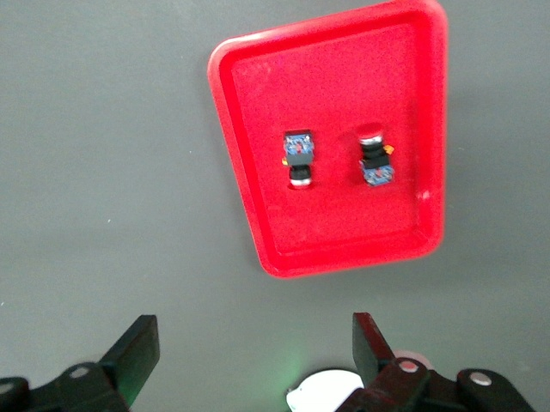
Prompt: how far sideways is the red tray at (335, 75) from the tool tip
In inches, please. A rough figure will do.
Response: Estimate: 3 inches to the right.

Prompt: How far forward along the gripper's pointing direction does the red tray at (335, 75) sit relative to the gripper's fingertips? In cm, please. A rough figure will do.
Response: 25 centimeters more.

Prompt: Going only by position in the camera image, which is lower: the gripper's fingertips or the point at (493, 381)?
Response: In the camera image, the point at (493, 381) appears lower than the gripper's fingertips.

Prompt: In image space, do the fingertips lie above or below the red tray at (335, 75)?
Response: The fingertips appear below the red tray at (335, 75) in the picture.

